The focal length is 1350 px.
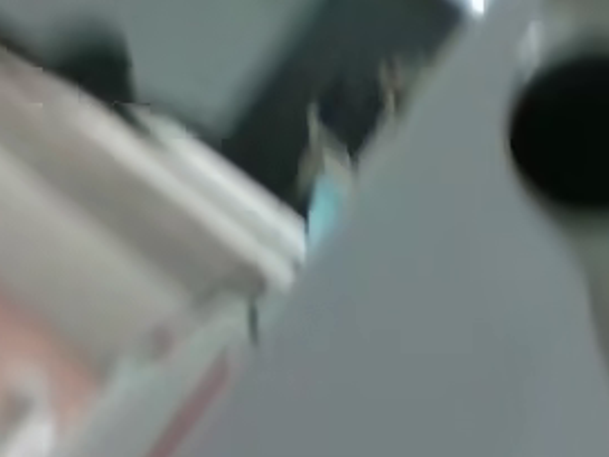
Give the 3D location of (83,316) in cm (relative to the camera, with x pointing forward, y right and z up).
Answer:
(421.4, -67.9, -27.2)

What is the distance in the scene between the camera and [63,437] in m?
2.179

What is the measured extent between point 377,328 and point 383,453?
0.073m

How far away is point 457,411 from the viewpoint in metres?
0.783

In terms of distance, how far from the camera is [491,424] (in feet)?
2.548

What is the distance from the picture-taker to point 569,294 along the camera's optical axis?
767 millimetres

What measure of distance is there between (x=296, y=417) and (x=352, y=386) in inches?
1.56

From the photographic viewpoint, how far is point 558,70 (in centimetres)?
40.4

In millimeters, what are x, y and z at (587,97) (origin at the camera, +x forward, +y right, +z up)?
(402, 85, 39)

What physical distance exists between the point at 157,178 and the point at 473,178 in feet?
17.360

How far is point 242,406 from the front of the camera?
32.46 inches

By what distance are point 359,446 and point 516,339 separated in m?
0.112

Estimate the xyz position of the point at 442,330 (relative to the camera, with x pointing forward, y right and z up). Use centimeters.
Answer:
(78.8, 8.0, -5.9)

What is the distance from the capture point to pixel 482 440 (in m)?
0.777

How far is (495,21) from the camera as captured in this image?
787 millimetres

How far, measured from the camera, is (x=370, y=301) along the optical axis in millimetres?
802
